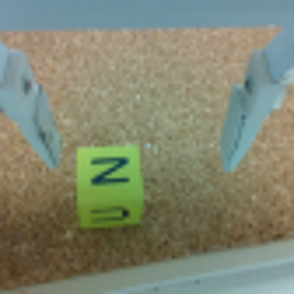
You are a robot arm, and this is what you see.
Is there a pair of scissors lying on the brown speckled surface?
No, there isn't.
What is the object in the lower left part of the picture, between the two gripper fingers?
It is a yellow-green block with dark markings on it.
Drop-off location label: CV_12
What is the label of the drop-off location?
CV_12
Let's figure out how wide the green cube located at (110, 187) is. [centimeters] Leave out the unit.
3.3
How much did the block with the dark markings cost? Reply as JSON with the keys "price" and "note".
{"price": null, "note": "The price can't be told from the photo."}
